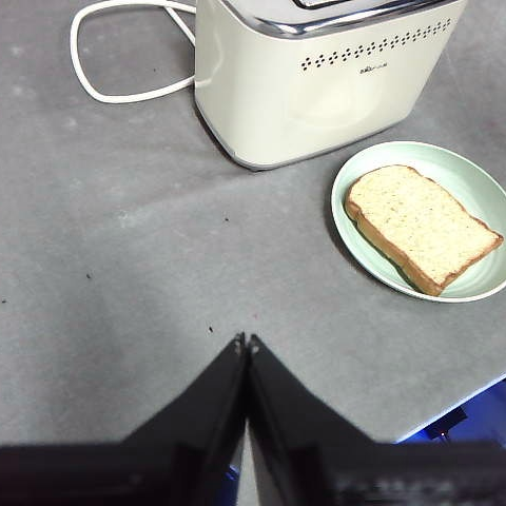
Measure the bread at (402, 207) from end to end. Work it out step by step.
Physical size ~ 13.8 cm
Edge pixels: (368, 173), (465, 268)
Size in the image = sqrt((465 - 368)**2 + (268 - 173)**2) = 136 px
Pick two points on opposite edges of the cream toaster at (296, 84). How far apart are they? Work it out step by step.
Physical size ~ 24.5 cm
Edge pixels: (195, 84), (424, 84)
Size in the image = 424 - 195 = 229 px
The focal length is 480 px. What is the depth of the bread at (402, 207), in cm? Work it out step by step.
Distance from the camera = focal length * physical size / size in the image = 480 * 13.8 / 136 = 48.7 cm
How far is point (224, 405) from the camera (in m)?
0.09
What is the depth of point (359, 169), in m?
0.53
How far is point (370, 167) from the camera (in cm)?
53.6
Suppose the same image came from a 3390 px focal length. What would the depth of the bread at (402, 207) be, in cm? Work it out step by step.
Distance from the camera = focal length * physical size / size in the image = 3390 * 13.8 / 136 = 344.0 cm
